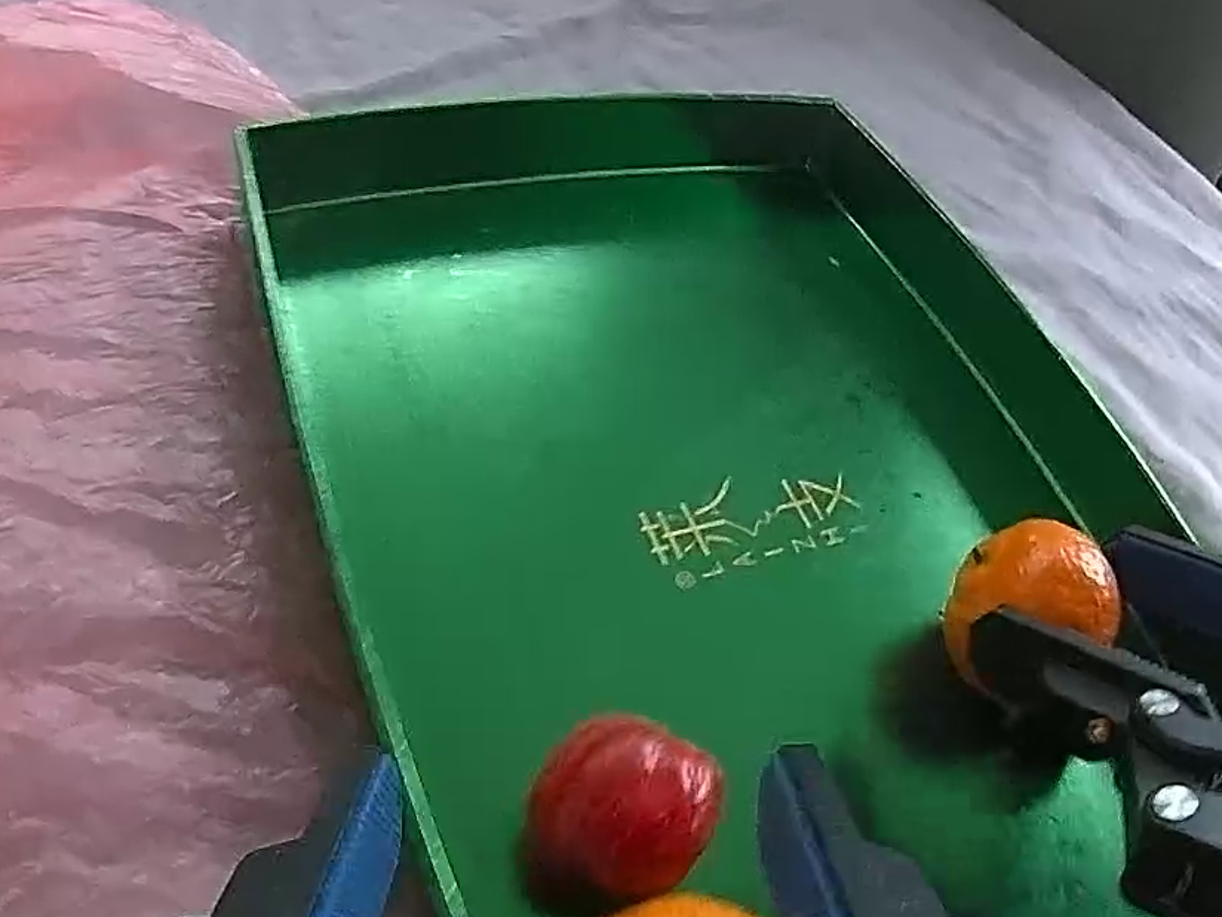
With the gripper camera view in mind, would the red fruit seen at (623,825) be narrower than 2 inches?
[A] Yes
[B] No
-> [A] Yes
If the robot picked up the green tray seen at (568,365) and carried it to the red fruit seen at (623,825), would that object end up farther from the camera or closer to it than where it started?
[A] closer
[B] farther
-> [A] closer
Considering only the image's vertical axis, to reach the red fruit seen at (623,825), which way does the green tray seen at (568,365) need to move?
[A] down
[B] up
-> [A] down
